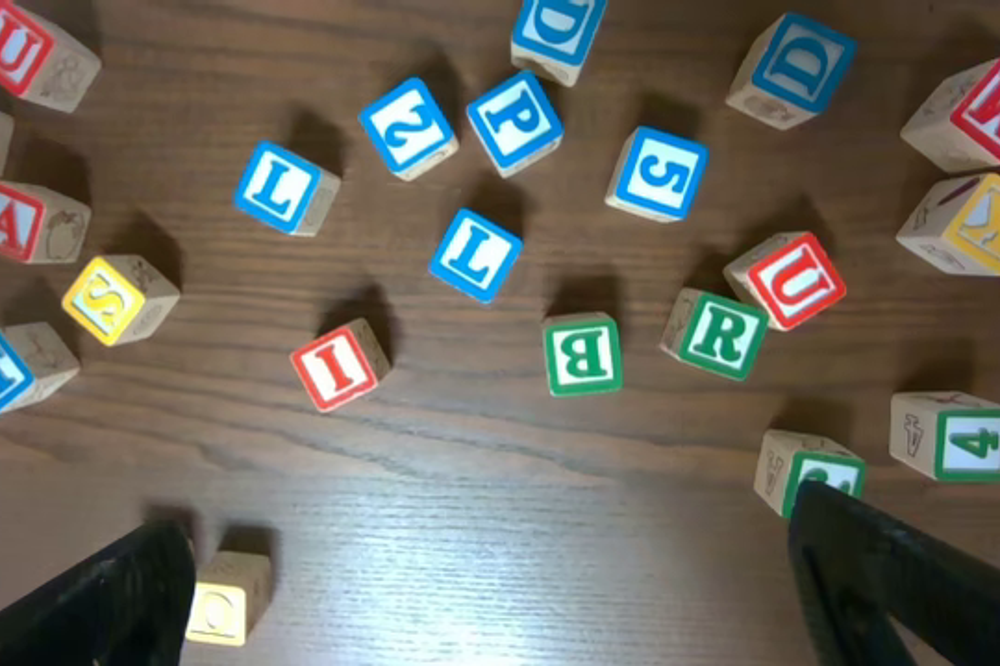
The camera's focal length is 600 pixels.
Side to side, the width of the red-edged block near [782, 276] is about 34 millimeters.
